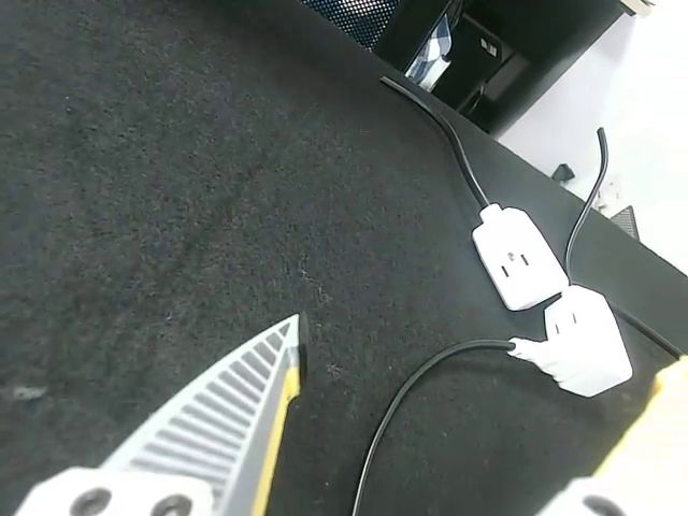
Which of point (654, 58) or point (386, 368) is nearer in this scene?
point (386, 368)

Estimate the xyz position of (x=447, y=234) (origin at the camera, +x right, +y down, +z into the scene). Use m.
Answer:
(0.062, -0.009, 0.265)

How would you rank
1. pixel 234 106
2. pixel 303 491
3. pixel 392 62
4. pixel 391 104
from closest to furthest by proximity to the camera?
pixel 303 491, pixel 234 106, pixel 391 104, pixel 392 62

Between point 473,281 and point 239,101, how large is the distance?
0.151 m

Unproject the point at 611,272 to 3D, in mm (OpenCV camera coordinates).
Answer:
(184, 14, 325)

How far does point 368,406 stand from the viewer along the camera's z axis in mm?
186

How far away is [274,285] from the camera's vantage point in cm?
19.6

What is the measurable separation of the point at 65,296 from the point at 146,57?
129mm

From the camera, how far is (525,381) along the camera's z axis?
236 millimetres

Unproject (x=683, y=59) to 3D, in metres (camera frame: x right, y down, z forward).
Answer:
(0.752, -0.413, 1.043)

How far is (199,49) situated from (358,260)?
0.137m

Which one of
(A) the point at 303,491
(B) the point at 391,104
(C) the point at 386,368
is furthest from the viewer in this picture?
(B) the point at 391,104

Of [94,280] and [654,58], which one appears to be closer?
[94,280]

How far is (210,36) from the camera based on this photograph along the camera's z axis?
0.262 m

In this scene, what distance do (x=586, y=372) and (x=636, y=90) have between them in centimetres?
117.3

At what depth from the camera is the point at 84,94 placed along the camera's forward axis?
0.202m

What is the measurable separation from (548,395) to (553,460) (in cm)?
3.2

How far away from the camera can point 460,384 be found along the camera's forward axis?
21.5 centimetres

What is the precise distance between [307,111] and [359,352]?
13.9 cm

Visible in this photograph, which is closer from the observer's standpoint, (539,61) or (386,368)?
(386,368)

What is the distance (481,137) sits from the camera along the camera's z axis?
33.6cm

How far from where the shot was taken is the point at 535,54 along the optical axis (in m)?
1.275

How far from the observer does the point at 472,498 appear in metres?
0.187
